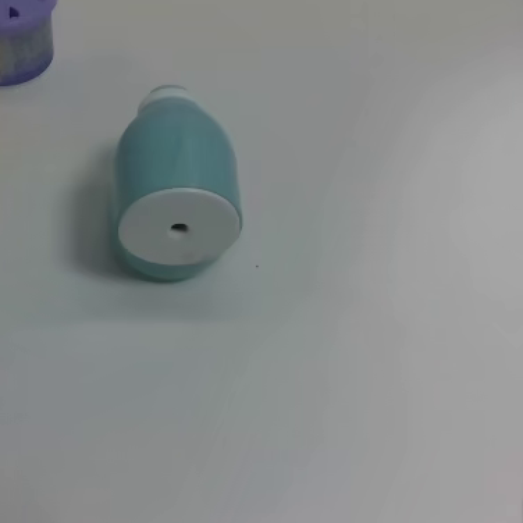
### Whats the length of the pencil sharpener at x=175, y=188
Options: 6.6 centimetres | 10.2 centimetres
10.2 centimetres

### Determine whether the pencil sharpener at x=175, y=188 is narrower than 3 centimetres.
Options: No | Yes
No

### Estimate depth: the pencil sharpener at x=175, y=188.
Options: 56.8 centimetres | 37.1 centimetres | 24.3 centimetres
37.1 centimetres

